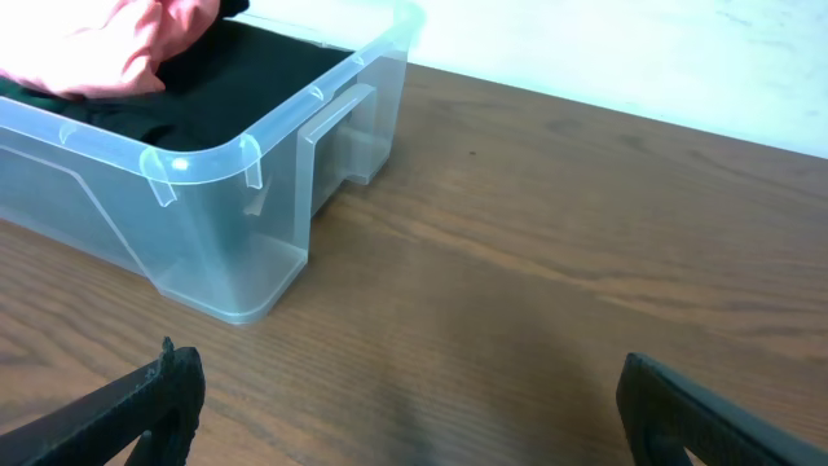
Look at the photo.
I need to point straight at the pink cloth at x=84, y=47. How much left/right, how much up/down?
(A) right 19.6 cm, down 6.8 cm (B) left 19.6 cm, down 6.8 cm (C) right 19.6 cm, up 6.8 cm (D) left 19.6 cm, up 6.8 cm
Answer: D
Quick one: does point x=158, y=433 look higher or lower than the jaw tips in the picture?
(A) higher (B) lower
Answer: B
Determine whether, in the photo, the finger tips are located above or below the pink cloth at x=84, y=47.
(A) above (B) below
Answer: B
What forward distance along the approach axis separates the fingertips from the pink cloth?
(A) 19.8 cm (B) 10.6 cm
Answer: A
